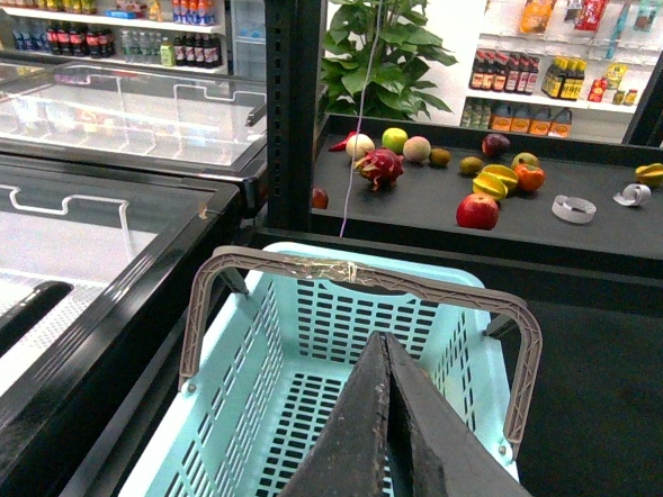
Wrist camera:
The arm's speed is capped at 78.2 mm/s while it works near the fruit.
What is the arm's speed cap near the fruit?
78.2 mm/s
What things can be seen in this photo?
A pale green basket with a brown handle, assorted fruit on a black surface, shelves of bottles, a leafy plant, glass-topped cases and a dark gripper.
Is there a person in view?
No, nobody is visible.
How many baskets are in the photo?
There is one basket.
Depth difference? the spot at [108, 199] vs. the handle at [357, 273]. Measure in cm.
47 cm.
